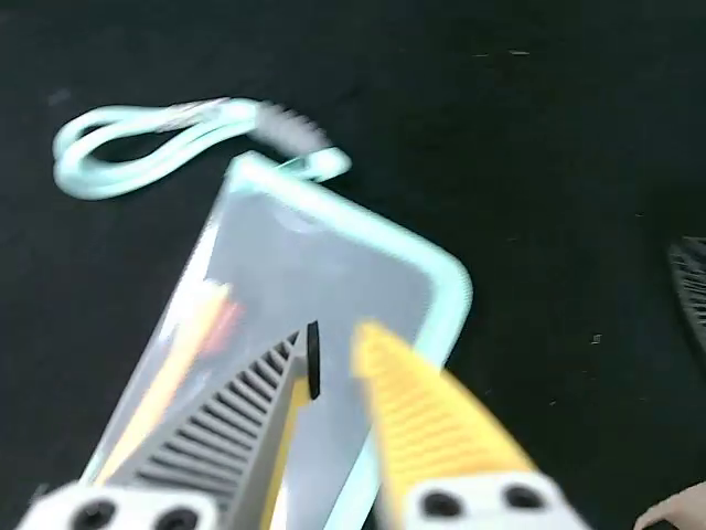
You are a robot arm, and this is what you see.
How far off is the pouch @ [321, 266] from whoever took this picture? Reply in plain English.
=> The distance between the lens and the pouch @ [321, 266] is 248 mm.
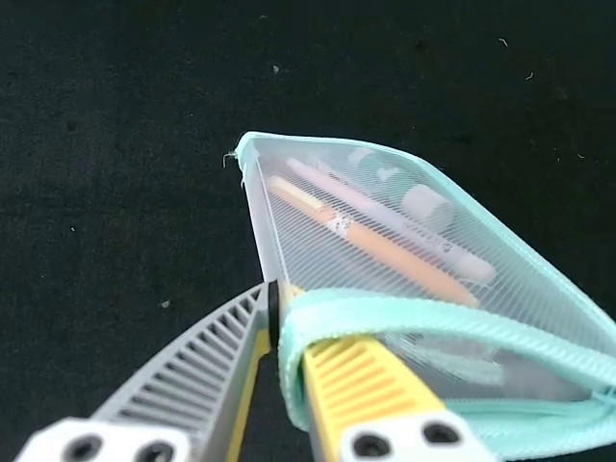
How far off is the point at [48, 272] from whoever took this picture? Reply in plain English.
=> The distance between the lens and the point at [48, 272] is 272 mm.
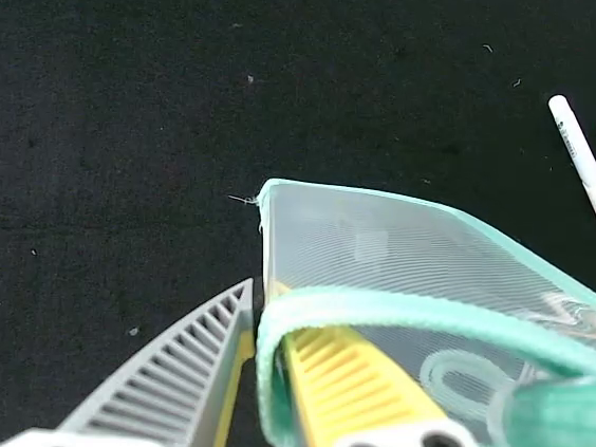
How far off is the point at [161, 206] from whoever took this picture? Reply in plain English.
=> The distance between the lens and the point at [161, 206] is 287 mm.
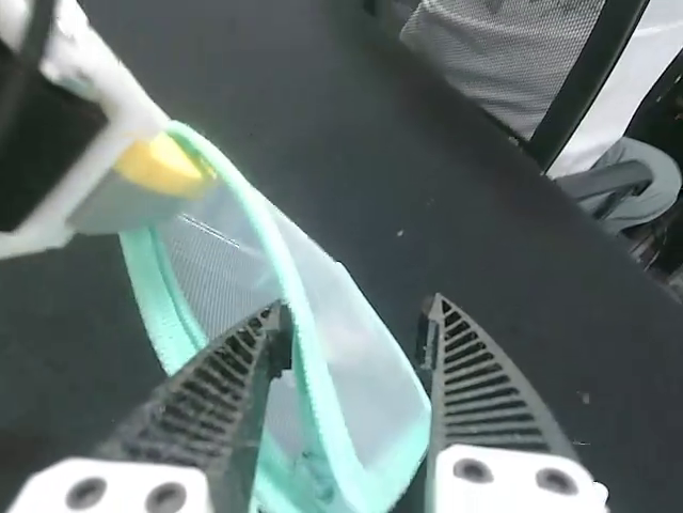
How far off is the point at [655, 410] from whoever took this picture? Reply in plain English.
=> The distance between the lens and the point at [655, 410] is 368 mm.
